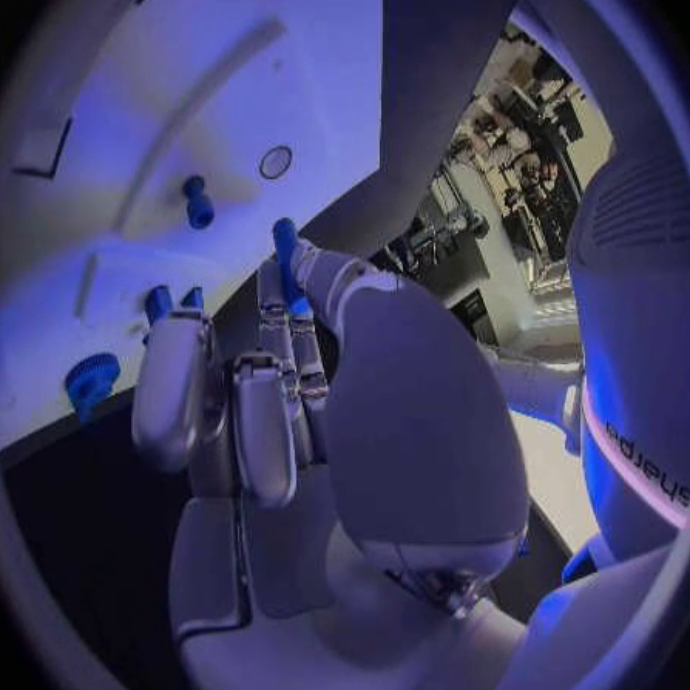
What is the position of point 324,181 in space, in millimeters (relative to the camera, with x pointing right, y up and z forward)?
(-18, 113, 157)

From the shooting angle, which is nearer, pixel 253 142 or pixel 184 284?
pixel 253 142

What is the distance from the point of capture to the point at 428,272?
1.35m

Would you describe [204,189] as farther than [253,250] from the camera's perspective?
No

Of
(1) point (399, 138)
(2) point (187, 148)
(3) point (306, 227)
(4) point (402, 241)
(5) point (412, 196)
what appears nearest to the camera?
(2) point (187, 148)

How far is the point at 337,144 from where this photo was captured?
12.5 centimetres

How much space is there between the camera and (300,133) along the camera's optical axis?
0.10 m

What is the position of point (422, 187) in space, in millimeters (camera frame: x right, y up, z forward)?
(137, 224, 313)

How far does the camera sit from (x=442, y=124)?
164mm

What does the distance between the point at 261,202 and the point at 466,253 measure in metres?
1.53

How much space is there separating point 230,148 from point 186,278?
0.316 feet

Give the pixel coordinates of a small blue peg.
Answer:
(286,258)

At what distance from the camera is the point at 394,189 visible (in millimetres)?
262

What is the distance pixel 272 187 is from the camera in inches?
4.83

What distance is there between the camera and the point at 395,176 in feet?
0.75

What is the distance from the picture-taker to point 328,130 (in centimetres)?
10.8

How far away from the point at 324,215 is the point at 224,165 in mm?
143

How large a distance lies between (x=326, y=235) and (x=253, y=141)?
18.8cm
